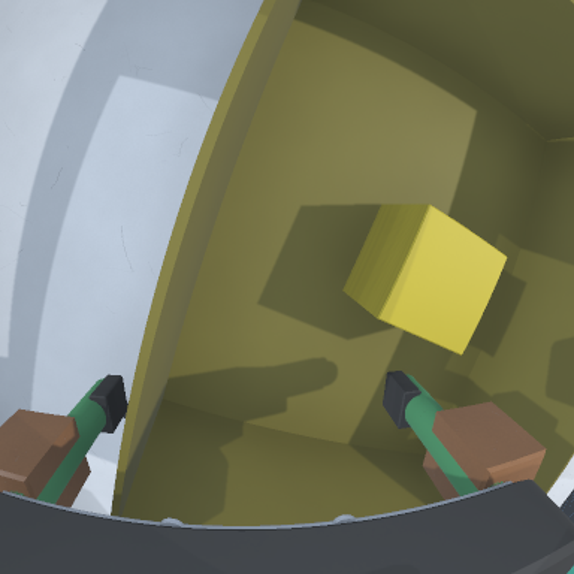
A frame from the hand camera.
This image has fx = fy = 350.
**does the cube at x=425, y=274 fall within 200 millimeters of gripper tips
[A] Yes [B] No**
[A]

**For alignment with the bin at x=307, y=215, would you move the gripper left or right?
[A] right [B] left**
[A]

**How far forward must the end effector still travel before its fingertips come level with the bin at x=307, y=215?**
27 millimeters

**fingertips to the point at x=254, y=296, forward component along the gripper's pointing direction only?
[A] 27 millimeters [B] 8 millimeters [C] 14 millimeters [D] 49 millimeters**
[A]

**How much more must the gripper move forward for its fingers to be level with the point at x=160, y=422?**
7 millimeters

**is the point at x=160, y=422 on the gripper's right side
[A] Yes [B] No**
[B]

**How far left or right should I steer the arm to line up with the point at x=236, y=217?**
7 millimeters to the left

